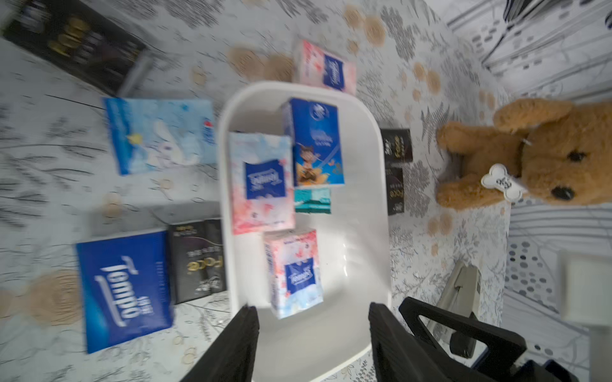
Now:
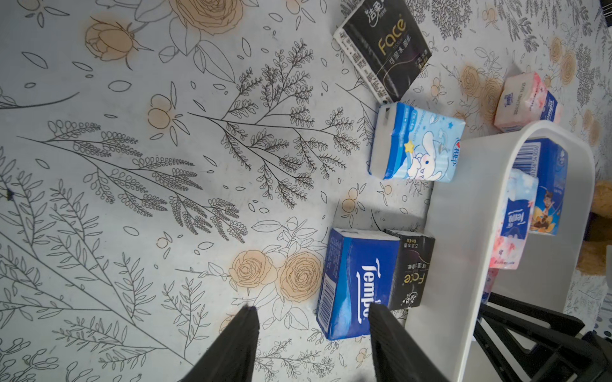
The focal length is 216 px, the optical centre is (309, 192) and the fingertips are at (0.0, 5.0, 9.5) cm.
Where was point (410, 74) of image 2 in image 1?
[113, 68]
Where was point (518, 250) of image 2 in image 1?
[280, 208]
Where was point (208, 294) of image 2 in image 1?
out of view
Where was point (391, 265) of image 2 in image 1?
[155, 257]
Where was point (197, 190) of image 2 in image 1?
out of view
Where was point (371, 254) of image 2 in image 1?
[113, 253]
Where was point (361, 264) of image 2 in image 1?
[99, 267]
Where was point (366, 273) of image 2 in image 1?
[111, 274]
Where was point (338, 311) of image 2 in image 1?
[93, 321]
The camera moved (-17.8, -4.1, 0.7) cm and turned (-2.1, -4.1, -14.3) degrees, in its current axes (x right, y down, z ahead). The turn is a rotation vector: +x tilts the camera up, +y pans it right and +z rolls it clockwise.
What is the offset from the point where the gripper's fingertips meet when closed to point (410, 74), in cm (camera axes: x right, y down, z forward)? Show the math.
Match in image 1: (113, 68)
Lens distortion: small
Without the rotation = (113, 68) rotated by (2.1, 4.1, 14.3) degrees = (171, 23)
Parallax in x = 171 - 410 = -239 px
Pixels from centre = 171 - 309 = -138 px
Depth = (focal length * move right - pixels from centre * move ahead) / parallax = (216 * (-17.8) - (-138) * 0.7) / (-239) = (-3844.8 - (-96.6)) / (-239) = -3748.2 / (-239) = 15.7 cm
Right of the camera: about 7.3 cm
Down from the camera: about -8.1 cm
From the fingertips = (right, down, depth) - fingertips = (7.3, -8.1, 15.7) - (0.0, 5.0, 9.5) = (7.3, -13.1, 6.2) cm
If I closed now, would that point be between the fingertips? no
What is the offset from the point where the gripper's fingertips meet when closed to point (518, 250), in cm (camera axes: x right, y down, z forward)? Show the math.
Match in image 1: (280, 208)
Lens distortion: small
Without the rotation = (280, 208) rotated by (2.1, 4.1, 14.3) degrees = (293, 194)
Parallax in x = 293 - 518 = -225 px
Pixels from centre = 293 - 309 = -16 px
Depth = (focal length * move right - pixels from centre * move ahead) / parallax = (216 * (-17.8) - (-16) * 0.7) / (-225) = (-3844.8 - (-11.2)) / (-225) = -3833.6 / (-225) = 17.0 cm
Right of the camera: about 16.5 cm
Down from the camera: about 4.3 cm
From the fingertips = (right, down, depth) - fingertips = (16.5, 4.3, 17.0) - (0.0, 5.0, 9.5) = (16.5, -0.7, 7.5) cm
If I closed now, would that point be between the fingertips? no
